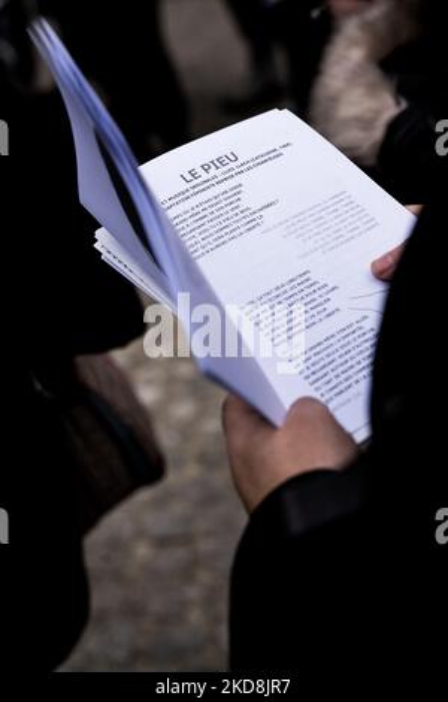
closer to viewer point [335, 492] vs point [306, 239]: Point [335, 492]
camera range to the booklet @ [244, 247]: 75.3 cm
point [372, 266] z-depth: 75.7 cm
est. distance point [306, 239] to the booklet @ [244, 247]: 3.6 cm
viewer distance to point [308, 466]: 67.4 cm
point [308, 466] distance from point [372, 266]: 13.7 cm
